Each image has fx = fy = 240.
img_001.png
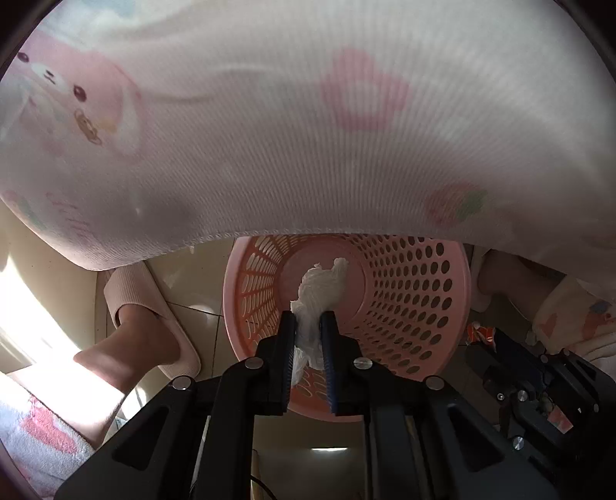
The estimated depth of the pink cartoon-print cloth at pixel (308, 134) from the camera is 5.9 cm.
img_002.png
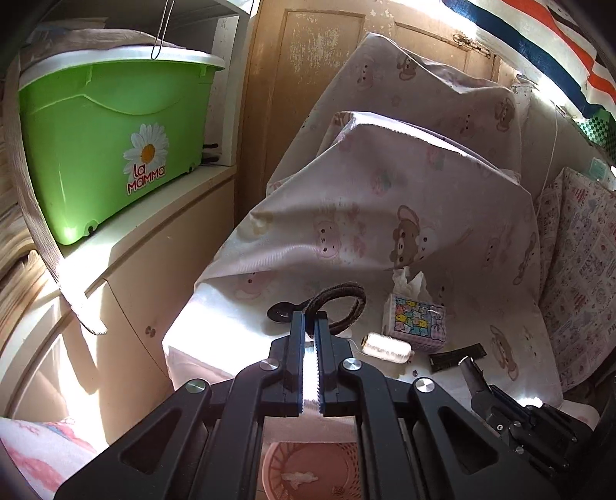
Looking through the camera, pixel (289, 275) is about 29.9 cm away.
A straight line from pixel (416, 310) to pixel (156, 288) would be 43.0 cm long.
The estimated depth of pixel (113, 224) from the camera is 28.6 cm.
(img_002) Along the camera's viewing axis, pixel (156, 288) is 38.2 cm out.
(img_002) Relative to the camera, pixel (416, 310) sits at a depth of 23.7 cm.
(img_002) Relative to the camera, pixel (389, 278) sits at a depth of 30.2 cm.
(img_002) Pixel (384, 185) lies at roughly 26.3 cm from the camera.
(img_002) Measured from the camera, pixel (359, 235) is 26.3 cm away.
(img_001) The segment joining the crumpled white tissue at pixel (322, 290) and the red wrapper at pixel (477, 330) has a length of 10.3 cm.
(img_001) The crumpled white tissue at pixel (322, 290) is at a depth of 12.8 cm.
